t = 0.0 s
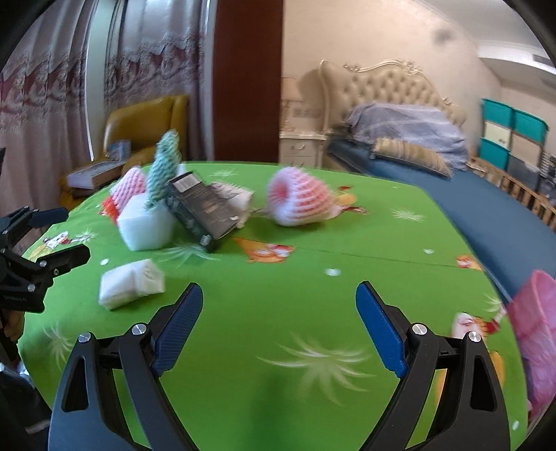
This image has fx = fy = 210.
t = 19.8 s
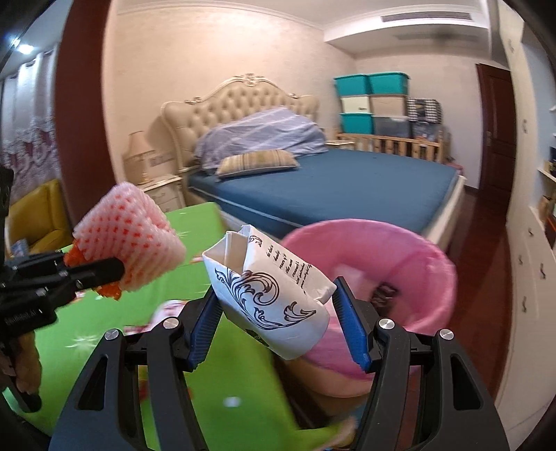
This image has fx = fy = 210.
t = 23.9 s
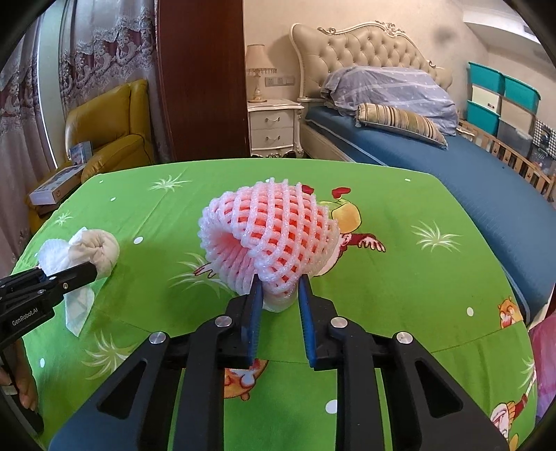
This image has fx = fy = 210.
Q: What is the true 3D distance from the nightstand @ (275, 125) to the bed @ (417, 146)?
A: 98.2 centimeters.
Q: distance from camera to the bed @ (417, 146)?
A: 84.9 centimeters.
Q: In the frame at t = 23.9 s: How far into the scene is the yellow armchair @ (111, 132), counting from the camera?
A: 104.0 centimeters.
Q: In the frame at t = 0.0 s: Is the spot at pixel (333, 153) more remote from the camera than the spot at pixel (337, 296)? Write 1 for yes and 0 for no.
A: 1
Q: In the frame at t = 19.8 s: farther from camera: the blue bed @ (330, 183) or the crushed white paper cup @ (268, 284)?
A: The blue bed.
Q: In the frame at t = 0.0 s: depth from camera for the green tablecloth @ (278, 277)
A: 20.5 centimeters.
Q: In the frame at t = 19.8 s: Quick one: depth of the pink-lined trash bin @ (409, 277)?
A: 28.8 centimeters.
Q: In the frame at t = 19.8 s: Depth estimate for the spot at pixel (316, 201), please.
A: 85.0 centimeters.
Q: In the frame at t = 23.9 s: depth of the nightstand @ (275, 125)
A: 142.5 centimeters.
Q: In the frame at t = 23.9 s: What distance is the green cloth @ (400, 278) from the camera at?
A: 16.4 centimeters.
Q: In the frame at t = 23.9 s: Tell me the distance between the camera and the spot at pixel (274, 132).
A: 146.2 centimeters.
